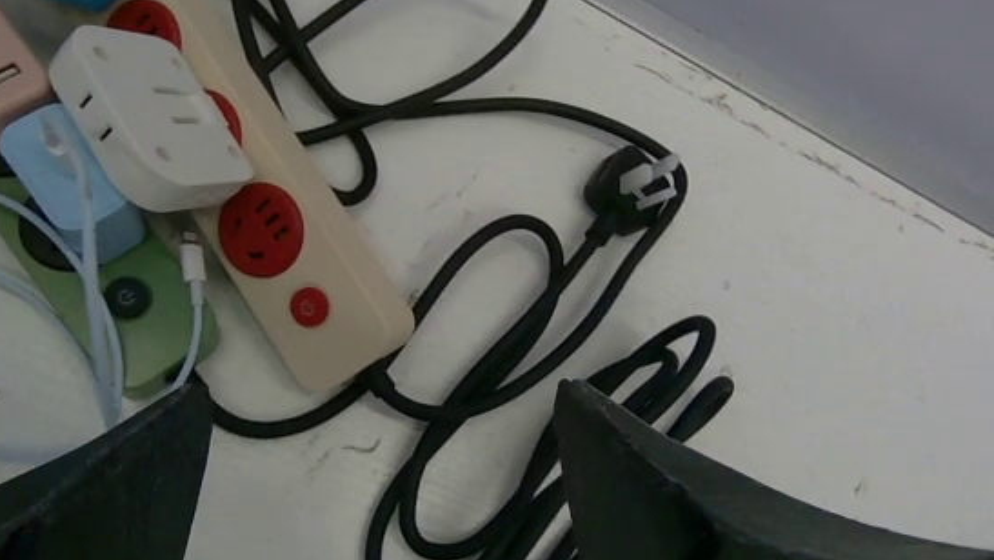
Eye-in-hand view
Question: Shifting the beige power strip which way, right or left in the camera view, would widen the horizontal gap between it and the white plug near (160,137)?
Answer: right

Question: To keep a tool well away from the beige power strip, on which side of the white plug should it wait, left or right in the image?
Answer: left

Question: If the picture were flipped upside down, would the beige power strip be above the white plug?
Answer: yes

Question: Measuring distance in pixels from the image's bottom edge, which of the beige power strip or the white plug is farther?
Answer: the white plug

